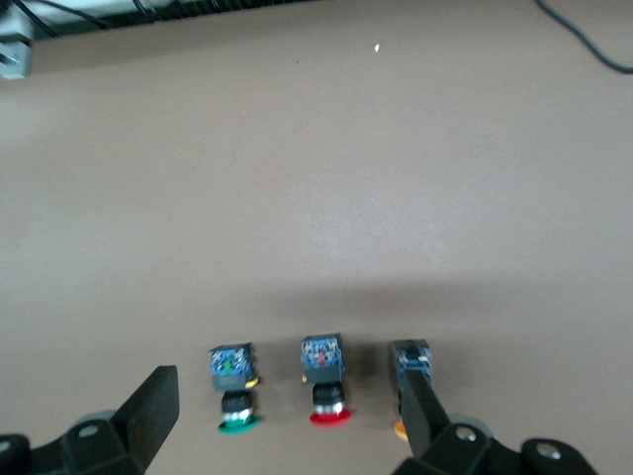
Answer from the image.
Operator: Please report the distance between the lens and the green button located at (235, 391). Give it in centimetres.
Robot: 36.6 cm.
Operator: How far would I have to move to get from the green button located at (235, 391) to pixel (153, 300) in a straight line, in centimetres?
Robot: 13.0 cm.
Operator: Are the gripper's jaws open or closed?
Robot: The gripper's jaws are open, with a wide gap between them.
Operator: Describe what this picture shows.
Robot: Three push-button parts with blue ends and differently coloured caps lie in a row on a plain beige-grey surface, with the black jaws of a gripper in the foreground and some dark cables at the top.
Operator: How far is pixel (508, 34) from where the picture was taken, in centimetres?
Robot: 35.5 cm.
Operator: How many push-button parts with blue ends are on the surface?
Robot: Three.
